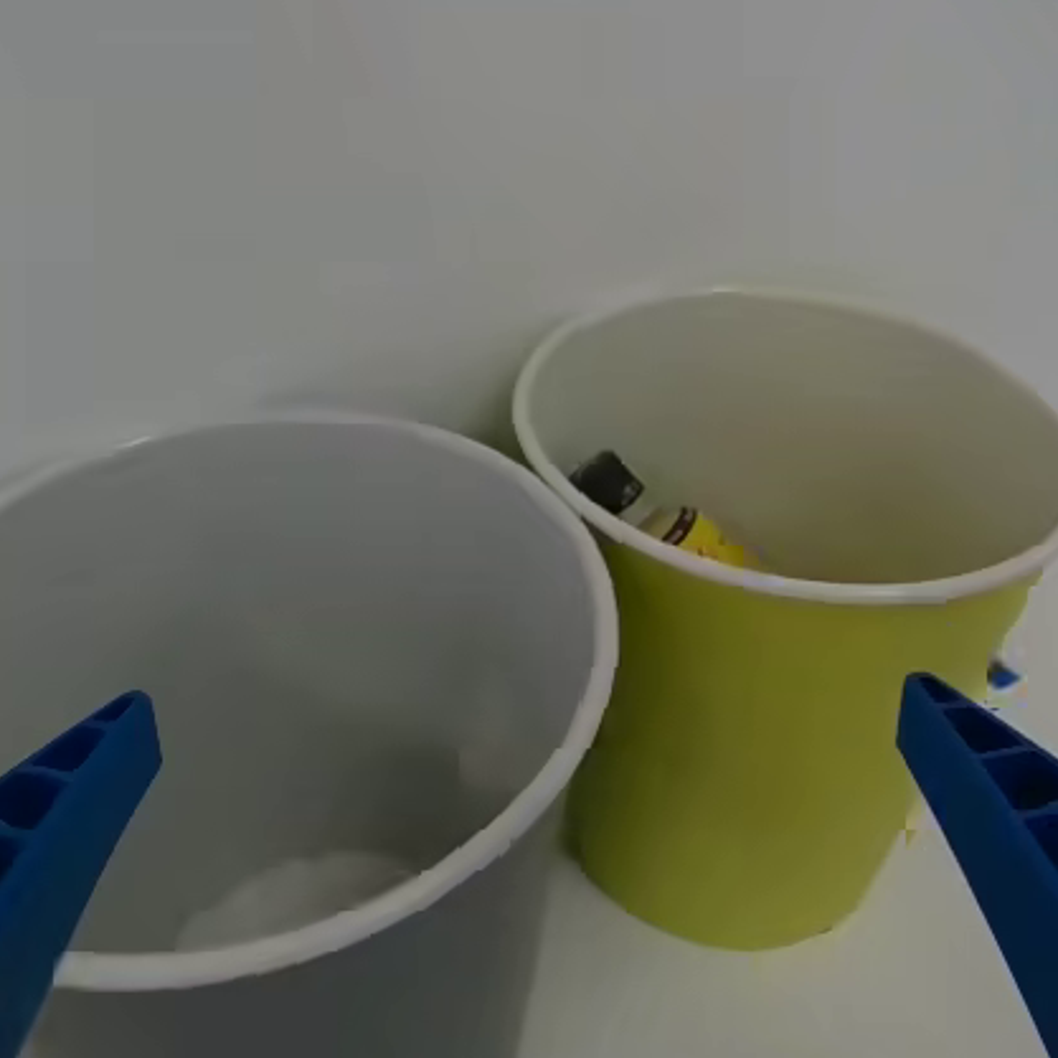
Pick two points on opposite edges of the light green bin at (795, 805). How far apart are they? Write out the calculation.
Physical size ≈ 26.8 cm
Edges: (778, 297), (861, 900)
Size in the image = √((861 - 778)² + (900 - 297)²) = 609 px
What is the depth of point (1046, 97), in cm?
54.7
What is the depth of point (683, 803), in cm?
37.6
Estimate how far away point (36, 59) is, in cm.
28.4
